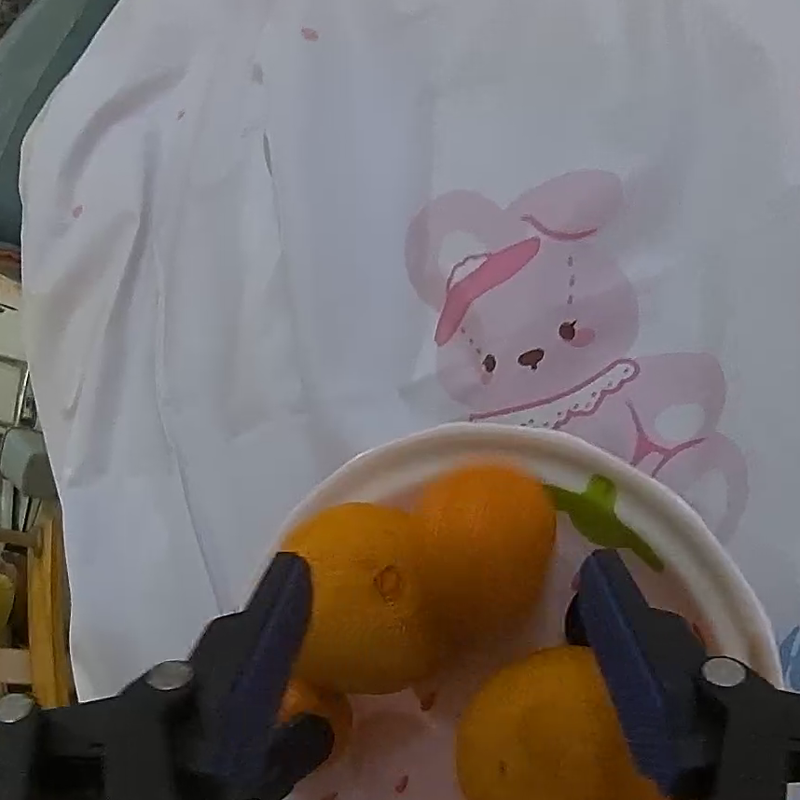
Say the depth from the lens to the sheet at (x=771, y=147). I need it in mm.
145 mm.

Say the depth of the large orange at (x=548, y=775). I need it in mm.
109 mm.

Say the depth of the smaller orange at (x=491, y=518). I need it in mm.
146 mm.

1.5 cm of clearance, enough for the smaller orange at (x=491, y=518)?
No.

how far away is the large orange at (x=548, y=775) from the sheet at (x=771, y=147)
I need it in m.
0.186 m.

